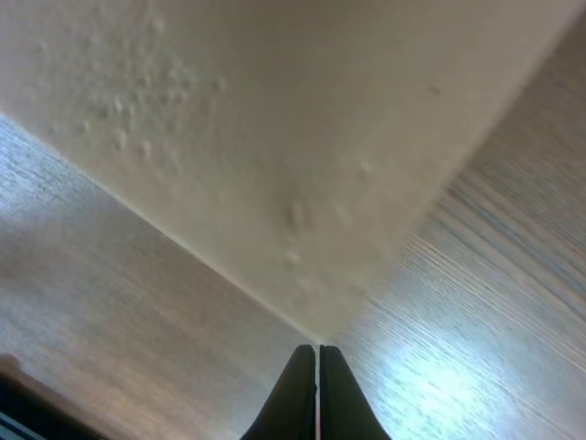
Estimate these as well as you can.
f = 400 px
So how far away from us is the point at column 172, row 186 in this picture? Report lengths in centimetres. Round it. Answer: ~12cm
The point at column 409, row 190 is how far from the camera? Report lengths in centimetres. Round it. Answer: ~12cm
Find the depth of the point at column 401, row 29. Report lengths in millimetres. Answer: ~116mm
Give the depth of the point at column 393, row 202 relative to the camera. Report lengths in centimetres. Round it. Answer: ~12cm
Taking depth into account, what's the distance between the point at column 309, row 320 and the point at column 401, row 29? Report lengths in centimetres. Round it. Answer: ~9cm
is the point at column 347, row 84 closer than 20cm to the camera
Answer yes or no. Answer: yes
